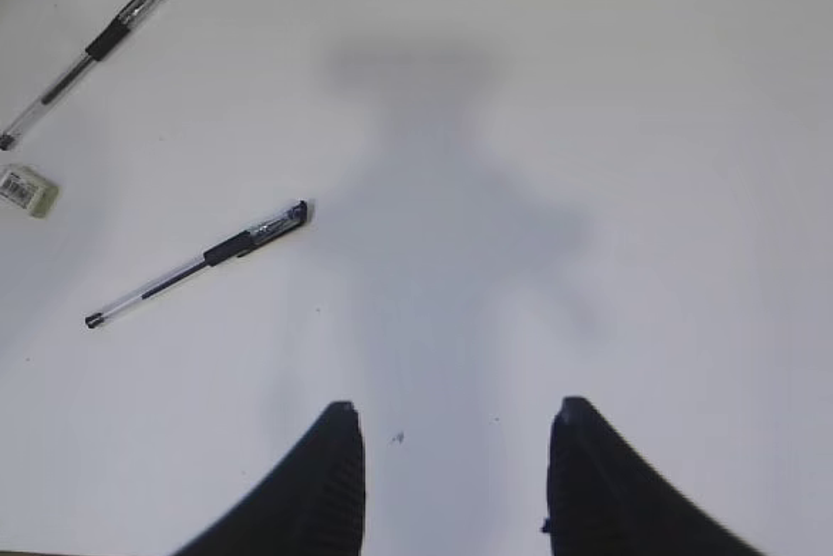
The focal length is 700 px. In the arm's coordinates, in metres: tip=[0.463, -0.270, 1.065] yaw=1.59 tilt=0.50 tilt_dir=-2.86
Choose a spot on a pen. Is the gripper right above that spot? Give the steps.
Pen: at (250, 239)
Where the gripper would land: (510, 343)
Error right in the picture ≈ -0.154 m
Error up in the picture ≈ 0.062 m
Picture right, in the arm's axes = (cos(yaw), sin(yaw)) = (cos(1.59), sin(1.59)) = (-0.019, 1.000)
Picture up, in the arm's axes = (-sin(yaw), cos(yaw)) = (-1.000, -0.019)
Move = error right · picture right + error up · picture up = -0.154 · (-0.019, 1.000) + 0.062 · (-1.000, -0.019) = (-0.059, -0.155) m
New position = tip + move = (0.463, -0.270) + (-0.059, -0.155) = (0.404, -0.425) m
Distance to move = √((-0.059)² + (-0.155)²) = 0.166 m
Lined up (within 0.02 m)? 0.166 ≥ 0.02, so no
